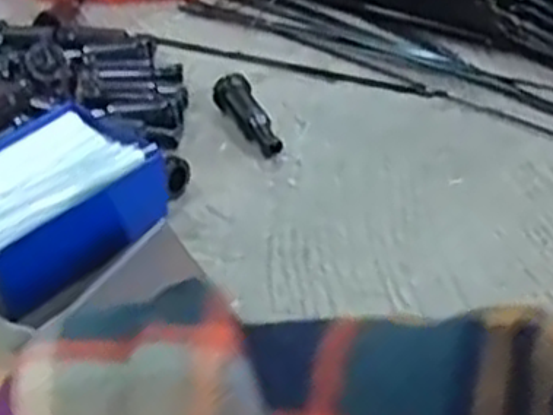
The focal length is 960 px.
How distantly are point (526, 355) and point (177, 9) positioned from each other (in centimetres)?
51.4

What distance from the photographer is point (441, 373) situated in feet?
0.940

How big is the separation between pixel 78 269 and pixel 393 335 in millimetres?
230

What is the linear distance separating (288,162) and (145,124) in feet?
0.293

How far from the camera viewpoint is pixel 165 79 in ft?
2.072

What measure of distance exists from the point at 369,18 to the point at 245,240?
26.9 centimetres

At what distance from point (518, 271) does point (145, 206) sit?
196 millimetres

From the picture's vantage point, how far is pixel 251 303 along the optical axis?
478 millimetres

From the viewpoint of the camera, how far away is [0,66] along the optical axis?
606 millimetres

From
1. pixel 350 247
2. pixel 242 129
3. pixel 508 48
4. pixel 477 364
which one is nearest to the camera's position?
pixel 477 364

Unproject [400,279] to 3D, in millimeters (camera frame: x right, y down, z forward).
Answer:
(63, 37, 492)

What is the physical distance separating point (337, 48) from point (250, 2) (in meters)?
0.088

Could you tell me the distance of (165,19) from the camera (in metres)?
0.730

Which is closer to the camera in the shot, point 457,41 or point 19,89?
point 19,89

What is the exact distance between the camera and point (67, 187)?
492 millimetres

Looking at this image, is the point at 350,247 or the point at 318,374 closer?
the point at 318,374

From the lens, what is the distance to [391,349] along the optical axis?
29.5 centimetres

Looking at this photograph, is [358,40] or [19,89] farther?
[358,40]

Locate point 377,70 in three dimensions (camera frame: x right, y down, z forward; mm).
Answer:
(69, -94, 668)

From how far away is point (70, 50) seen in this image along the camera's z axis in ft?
2.149

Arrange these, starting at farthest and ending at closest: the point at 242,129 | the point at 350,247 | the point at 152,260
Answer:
the point at 242,129 > the point at 350,247 > the point at 152,260

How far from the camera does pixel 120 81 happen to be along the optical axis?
0.623m

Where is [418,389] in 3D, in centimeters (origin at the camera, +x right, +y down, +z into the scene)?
(4.2, 5.3, 28.5)
